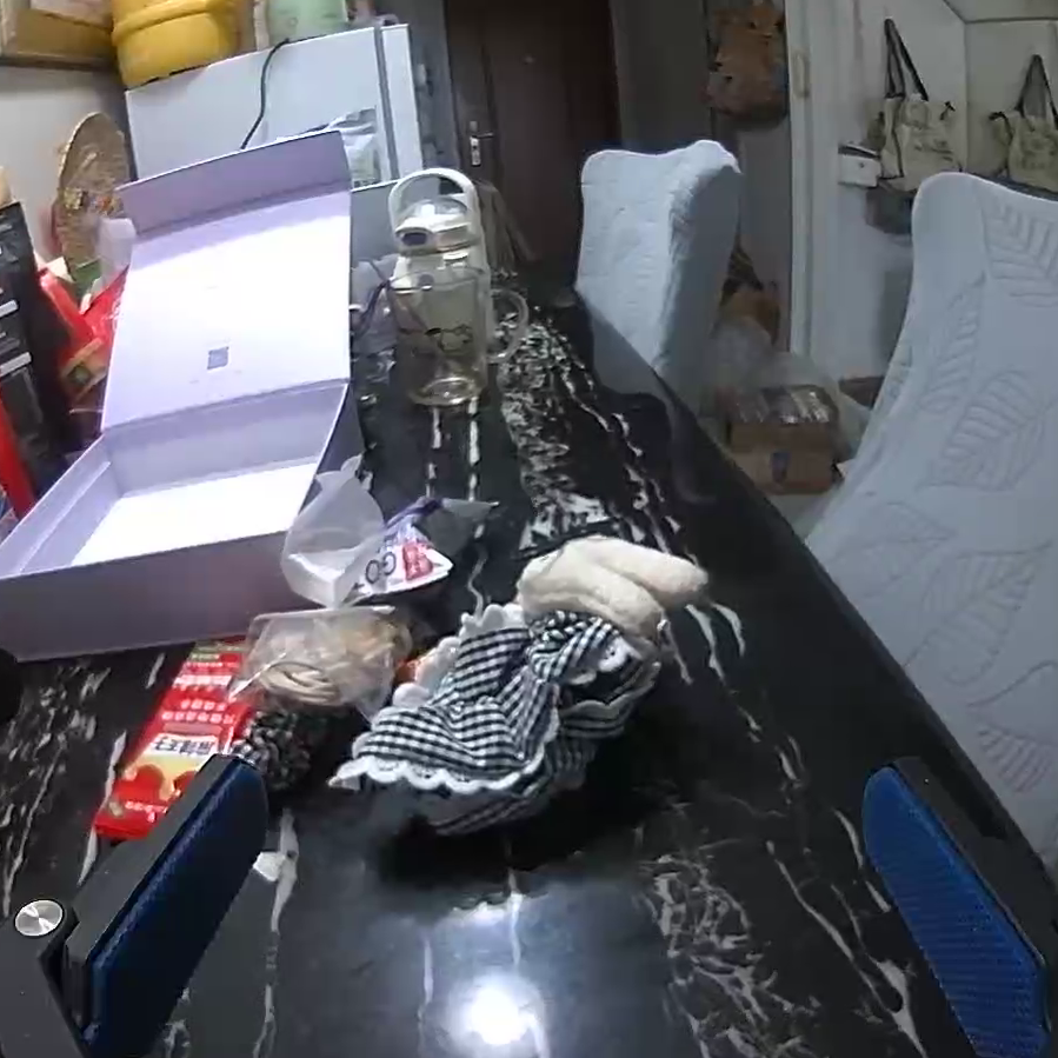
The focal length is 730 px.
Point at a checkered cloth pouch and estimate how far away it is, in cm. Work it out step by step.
Location: (505, 713)
Edges: (422, 817), (584, 615)
Size in pixels = √((584 - 422)² + (817 - 615)²) = 259 px
Actual size ≈ 9.2 cm
Distance = focal length × actual size / size in pixels = 730 × 9.2 / 259 = 25.9 cm
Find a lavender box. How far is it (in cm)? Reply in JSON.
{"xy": [257, 273], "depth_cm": 55.1}
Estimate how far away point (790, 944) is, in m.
0.202
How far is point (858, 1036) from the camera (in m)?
0.170
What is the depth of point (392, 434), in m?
0.578
